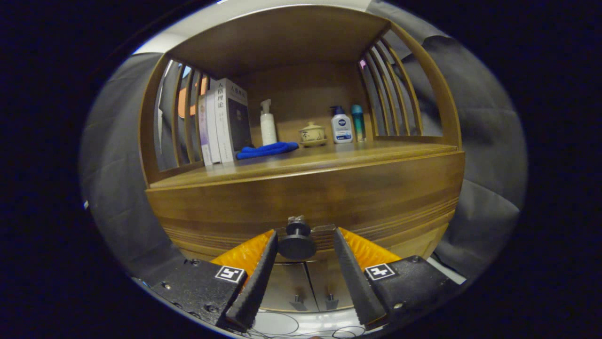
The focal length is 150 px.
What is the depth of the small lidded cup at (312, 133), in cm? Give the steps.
True size ≈ 8.0 cm
Edge pixels: (300, 136), (324, 132)
Size in the image = √((324 − 300)² + (136 − 132)²) = 24 px
Depth = focal length × true size / size in the image = 150 × 8.0 / 24 = 50.0 cm
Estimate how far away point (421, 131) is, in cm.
28.5
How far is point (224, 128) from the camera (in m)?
0.351
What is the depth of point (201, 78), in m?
0.300
